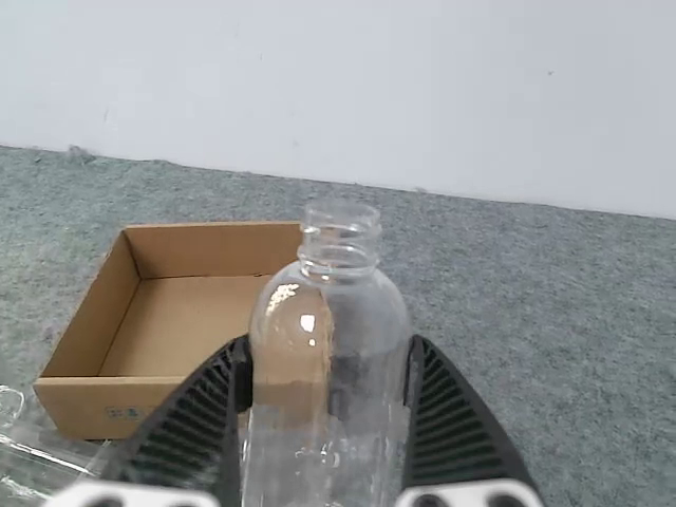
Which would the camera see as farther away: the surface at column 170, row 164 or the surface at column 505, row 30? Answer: surface at column 170, row 164
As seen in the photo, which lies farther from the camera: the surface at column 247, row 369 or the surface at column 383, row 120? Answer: surface at column 383, row 120
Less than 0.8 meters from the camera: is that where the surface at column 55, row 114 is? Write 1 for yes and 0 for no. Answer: 1
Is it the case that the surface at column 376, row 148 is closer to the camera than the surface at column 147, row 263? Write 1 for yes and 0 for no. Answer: 0
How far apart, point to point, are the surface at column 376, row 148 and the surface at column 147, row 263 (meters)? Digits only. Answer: 0.285
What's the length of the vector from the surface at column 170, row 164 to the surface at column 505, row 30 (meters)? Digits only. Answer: 0.420
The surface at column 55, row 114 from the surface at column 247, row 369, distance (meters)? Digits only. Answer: 0.644
